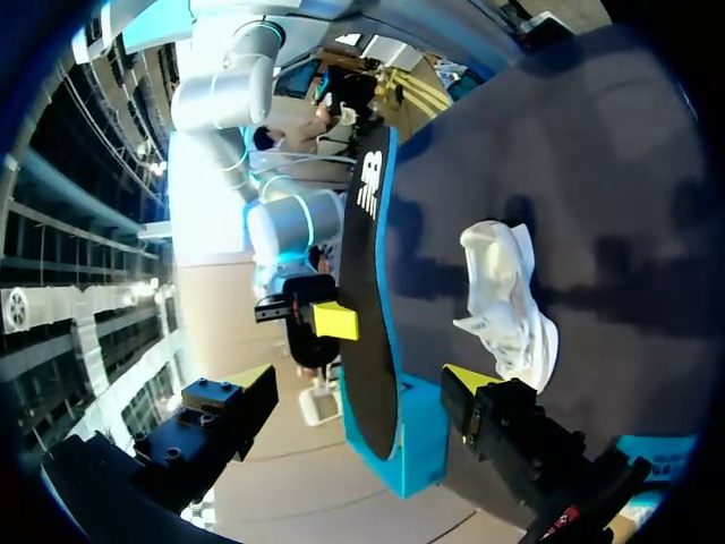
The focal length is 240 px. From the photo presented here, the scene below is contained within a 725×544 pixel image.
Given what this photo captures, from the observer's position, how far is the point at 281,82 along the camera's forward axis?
5.732ft

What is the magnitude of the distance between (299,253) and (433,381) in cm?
43.4

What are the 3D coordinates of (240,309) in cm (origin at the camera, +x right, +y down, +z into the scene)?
(-116.8, 31.2, 212.5)

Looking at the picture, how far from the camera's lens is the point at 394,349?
13.3 centimetres

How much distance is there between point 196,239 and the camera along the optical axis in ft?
5.345

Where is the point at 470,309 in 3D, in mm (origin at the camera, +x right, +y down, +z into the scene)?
(155, 45, 310)

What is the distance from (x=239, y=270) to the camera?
207.3 cm

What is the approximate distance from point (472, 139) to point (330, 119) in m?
1.738

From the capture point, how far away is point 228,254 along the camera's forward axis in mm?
1999

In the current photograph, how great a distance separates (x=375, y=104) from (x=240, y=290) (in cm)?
230.7

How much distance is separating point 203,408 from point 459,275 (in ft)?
1.573

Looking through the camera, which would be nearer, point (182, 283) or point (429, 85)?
point (429, 85)

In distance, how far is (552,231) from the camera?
27.5cm

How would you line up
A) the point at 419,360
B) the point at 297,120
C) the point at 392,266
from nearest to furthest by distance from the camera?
the point at 419,360
the point at 392,266
the point at 297,120

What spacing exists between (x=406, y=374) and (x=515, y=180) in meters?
0.553

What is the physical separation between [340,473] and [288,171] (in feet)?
9.571

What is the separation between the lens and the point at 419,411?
0.441 metres

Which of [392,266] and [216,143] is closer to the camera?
[216,143]

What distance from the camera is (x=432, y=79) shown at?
1311 millimetres

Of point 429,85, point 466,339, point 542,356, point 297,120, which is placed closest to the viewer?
point 542,356

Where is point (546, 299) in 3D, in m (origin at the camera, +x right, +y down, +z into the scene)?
(0.291, 0.034, 0.291)

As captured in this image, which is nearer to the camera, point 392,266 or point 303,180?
point 392,266

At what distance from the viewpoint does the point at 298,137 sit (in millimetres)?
1674
